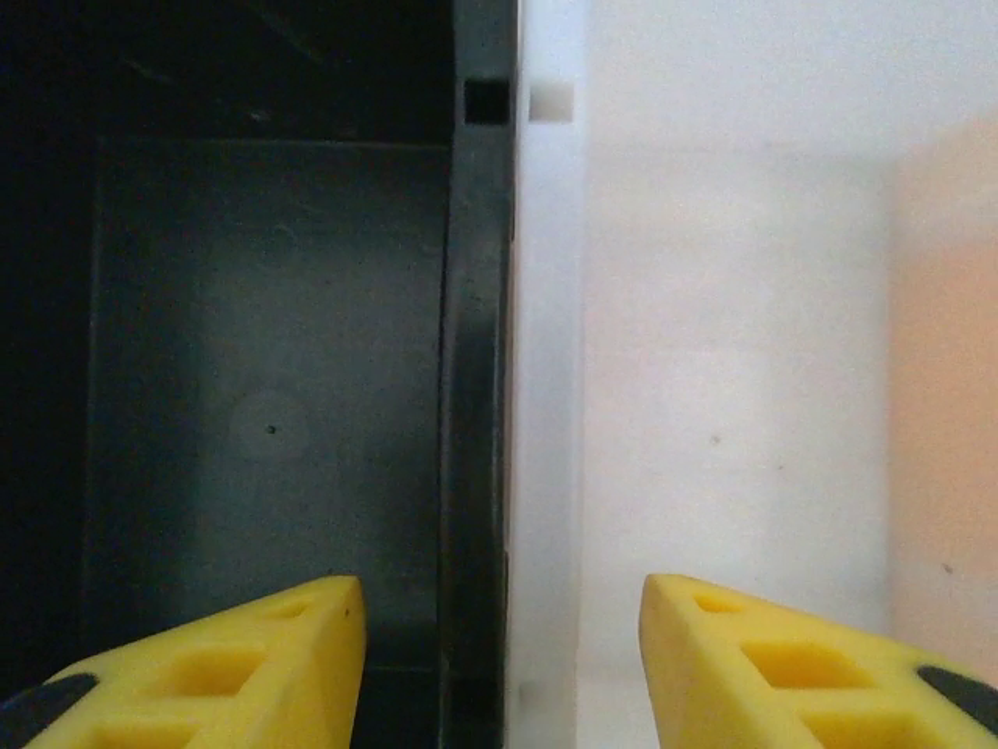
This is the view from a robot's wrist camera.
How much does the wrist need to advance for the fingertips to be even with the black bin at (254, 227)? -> 9.9 centimeters
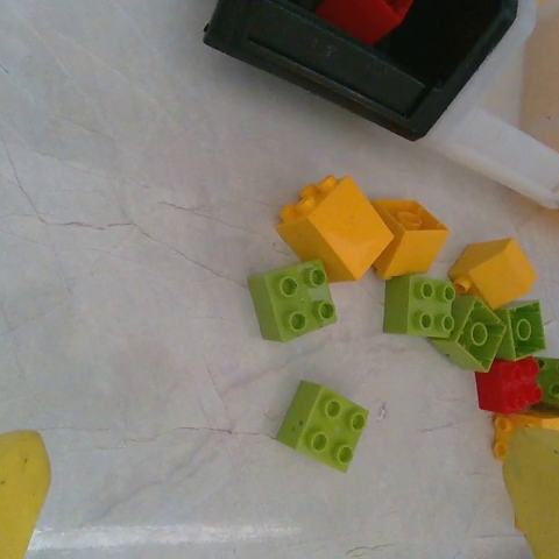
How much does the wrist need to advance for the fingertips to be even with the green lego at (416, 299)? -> 14.4 centimeters
